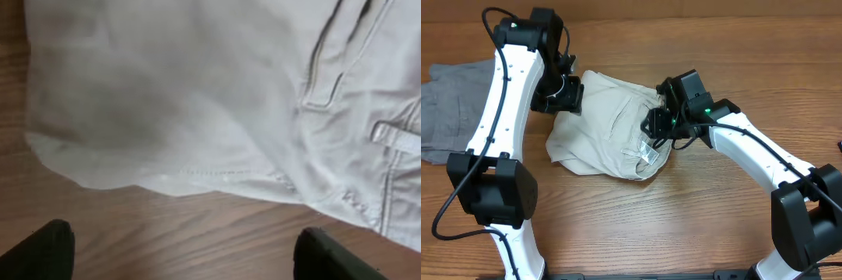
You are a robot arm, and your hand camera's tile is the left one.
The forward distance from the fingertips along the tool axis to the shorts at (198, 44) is 10.5 centimeters.
